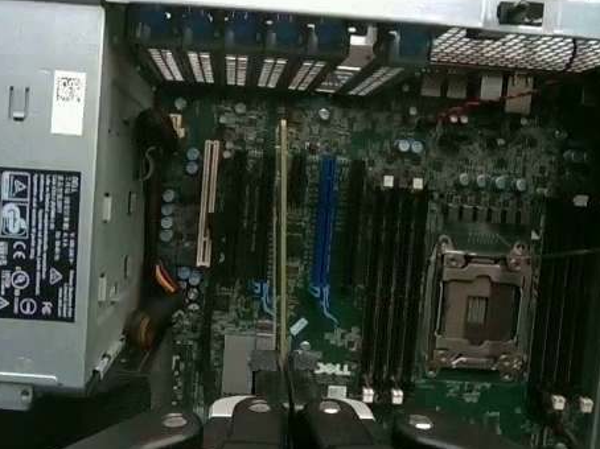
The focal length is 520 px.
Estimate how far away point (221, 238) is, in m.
0.357
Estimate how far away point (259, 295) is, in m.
0.361
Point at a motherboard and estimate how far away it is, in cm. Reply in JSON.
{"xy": [406, 238], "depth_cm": 36.6}
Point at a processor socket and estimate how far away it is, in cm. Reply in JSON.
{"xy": [479, 291], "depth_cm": 36.8}
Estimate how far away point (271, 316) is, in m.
0.371
